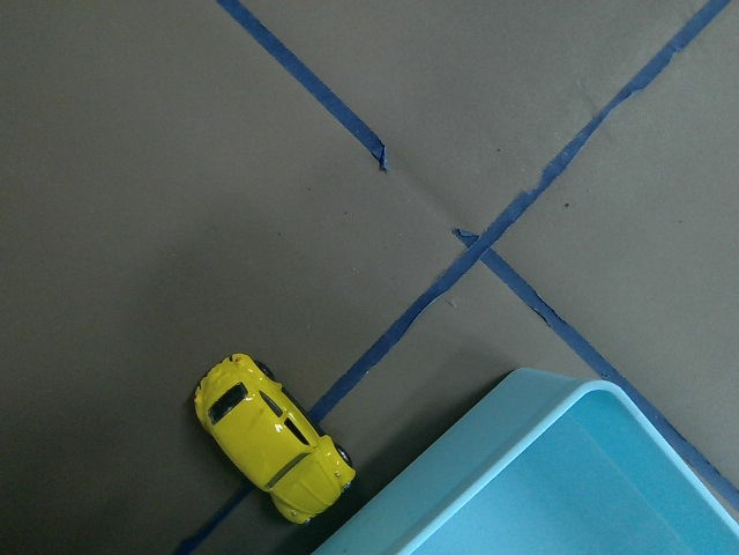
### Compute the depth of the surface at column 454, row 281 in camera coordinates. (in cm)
33.5 cm, roughly.

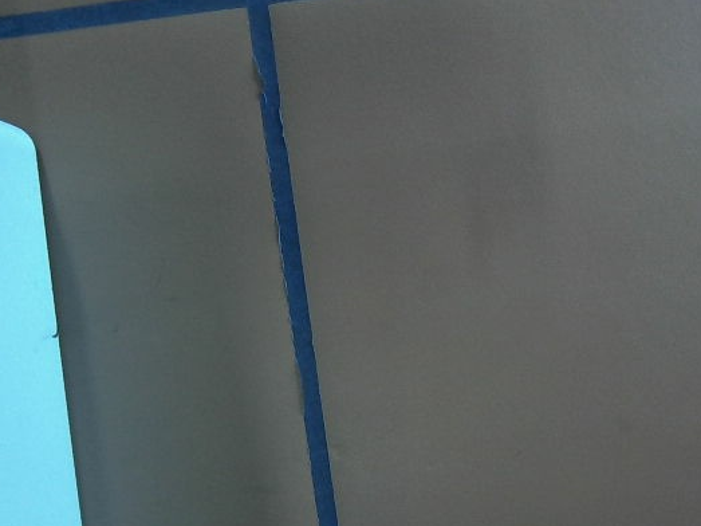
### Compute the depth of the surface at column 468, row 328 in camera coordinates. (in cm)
31.1 cm, roughly.

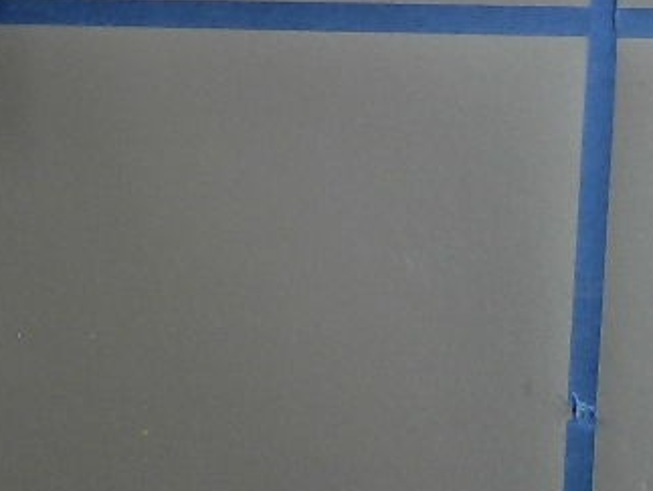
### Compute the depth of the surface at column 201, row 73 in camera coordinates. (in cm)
32.6 cm, roughly.

